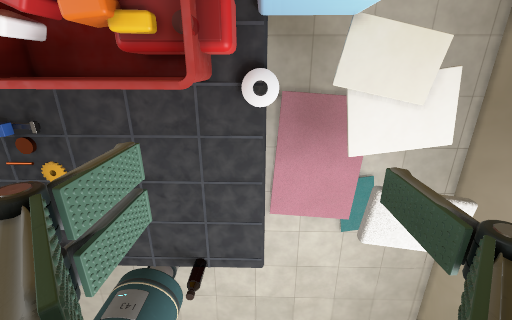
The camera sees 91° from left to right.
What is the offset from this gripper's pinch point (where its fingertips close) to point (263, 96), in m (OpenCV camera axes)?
(0.015, -0.185, 0.490)

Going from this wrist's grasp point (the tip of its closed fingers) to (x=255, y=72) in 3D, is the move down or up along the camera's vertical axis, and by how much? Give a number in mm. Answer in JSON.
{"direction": "up", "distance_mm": 243}

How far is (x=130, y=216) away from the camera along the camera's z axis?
0.515 feet

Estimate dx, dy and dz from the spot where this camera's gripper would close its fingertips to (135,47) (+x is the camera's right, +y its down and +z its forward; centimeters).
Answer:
(-27.1, -26.5, 37.7)

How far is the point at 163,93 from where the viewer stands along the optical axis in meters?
0.71

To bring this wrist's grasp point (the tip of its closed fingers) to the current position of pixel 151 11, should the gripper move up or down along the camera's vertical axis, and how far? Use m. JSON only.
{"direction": "up", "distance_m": 0.322}

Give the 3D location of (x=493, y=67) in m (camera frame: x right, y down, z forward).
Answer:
(1.256, -0.489, 1.326)

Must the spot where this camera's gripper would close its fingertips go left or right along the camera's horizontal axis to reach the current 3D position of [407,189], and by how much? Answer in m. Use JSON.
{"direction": "right", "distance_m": 0.082}

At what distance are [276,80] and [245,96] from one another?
91 mm

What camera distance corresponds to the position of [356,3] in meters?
0.51

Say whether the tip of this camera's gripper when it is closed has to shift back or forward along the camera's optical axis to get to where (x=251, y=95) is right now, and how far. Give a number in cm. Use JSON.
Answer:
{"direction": "forward", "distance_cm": 49.0}

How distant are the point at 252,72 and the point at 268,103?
9.0 cm

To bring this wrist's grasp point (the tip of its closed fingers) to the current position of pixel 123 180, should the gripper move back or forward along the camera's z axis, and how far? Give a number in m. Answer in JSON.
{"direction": "back", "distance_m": 0.026}

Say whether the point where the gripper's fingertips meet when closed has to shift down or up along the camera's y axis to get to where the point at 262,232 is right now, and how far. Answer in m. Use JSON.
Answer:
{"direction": "down", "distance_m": 0.232}

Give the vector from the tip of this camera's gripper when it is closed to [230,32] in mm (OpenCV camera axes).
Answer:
(-60, -293, 368)

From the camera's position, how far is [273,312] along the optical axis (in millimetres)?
1972

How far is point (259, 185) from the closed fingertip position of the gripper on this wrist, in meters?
0.63

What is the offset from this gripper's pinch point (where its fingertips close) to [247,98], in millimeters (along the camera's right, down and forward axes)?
(-28, -182, 496)

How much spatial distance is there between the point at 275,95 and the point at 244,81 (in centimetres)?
8.9

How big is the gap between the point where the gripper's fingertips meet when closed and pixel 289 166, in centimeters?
135.9
